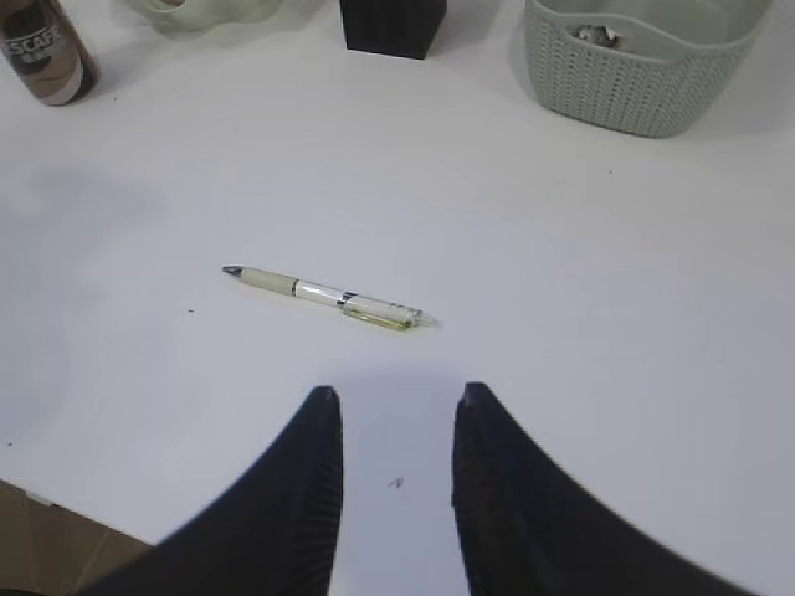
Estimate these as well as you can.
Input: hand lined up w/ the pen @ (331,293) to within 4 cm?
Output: No.
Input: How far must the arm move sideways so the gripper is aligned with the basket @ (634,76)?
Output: 16.1 cm right.
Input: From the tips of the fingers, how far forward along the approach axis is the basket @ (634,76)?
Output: About 31.0 cm.
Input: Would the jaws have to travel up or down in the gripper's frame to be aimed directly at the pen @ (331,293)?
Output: Down.
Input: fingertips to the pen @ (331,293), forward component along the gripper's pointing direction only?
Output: About 25.1 cm.
